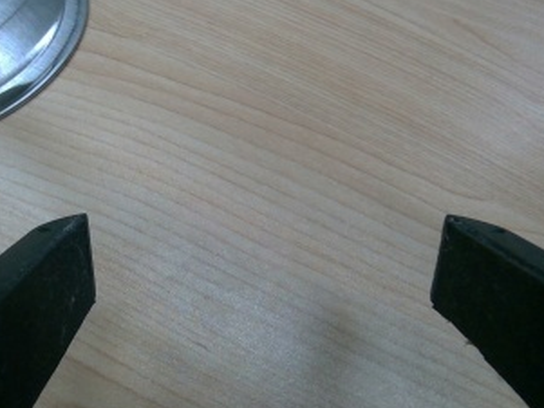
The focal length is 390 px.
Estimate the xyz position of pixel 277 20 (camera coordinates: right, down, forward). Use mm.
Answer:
(2, -84, 181)

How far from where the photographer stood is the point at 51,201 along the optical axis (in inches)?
4.88

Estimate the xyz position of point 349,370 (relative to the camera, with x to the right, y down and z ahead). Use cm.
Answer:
(2.3, 5.0, 11.9)

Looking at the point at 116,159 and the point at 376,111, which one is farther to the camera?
the point at 376,111

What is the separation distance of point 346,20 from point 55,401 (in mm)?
190

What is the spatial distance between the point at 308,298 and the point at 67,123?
106mm

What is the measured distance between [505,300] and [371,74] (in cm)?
12.3

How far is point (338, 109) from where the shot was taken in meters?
0.164

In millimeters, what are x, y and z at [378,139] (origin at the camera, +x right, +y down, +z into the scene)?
(41, -25, 160)

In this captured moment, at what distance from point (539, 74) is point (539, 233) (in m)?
0.084

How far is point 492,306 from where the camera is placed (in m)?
0.081

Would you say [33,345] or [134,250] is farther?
[134,250]

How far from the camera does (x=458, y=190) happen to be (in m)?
0.156

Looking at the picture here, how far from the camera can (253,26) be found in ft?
0.579

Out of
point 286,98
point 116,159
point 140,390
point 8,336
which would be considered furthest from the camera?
point 286,98

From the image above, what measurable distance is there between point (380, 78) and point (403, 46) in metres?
0.026

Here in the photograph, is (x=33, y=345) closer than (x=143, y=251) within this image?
Yes

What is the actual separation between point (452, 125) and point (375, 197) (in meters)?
0.053

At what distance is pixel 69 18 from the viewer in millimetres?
156

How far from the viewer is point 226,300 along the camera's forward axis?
0.398 feet

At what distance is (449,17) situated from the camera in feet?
0.664

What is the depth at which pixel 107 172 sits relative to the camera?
0.132m

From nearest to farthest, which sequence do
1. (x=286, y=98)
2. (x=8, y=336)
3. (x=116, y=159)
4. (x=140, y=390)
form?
(x=8, y=336)
(x=140, y=390)
(x=116, y=159)
(x=286, y=98)
